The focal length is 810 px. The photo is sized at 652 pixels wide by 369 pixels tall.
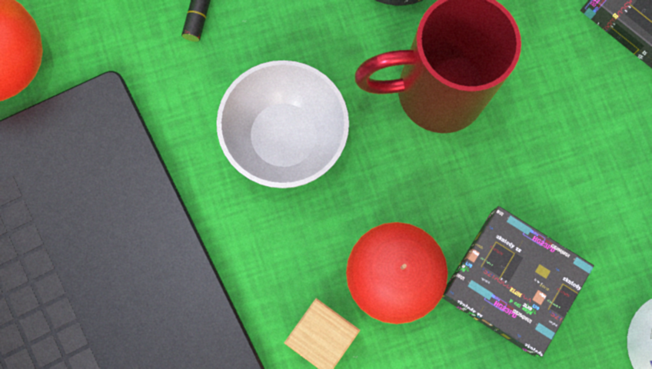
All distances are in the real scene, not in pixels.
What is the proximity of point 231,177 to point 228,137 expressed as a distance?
0.104 ft

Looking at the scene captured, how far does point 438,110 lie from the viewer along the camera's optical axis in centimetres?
55.3

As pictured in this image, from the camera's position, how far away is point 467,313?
0.57 meters

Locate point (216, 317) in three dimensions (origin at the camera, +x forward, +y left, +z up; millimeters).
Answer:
(557, 75, -91)

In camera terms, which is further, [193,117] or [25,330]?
[193,117]

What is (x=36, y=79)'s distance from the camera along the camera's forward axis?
0.60 m

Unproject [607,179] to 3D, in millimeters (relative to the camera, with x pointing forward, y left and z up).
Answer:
(599, -207, 4)

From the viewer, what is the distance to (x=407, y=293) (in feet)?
1.70

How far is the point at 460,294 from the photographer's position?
554 millimetres

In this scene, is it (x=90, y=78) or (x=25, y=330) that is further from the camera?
(x=90, y=78)

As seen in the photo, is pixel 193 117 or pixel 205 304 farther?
pixel 193 117

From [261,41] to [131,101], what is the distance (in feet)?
0.35

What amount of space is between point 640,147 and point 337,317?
10.37 inches

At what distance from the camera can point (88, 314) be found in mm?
554

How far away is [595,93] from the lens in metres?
0.61

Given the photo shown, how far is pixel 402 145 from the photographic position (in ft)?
1.97

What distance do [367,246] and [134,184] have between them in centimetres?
17.3

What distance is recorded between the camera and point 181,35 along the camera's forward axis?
1.980 feet

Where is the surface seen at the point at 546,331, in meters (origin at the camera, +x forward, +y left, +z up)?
(0.551, -0.149, -0.100)

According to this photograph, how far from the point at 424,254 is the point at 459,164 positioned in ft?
0.33

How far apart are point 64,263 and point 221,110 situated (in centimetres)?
15.2
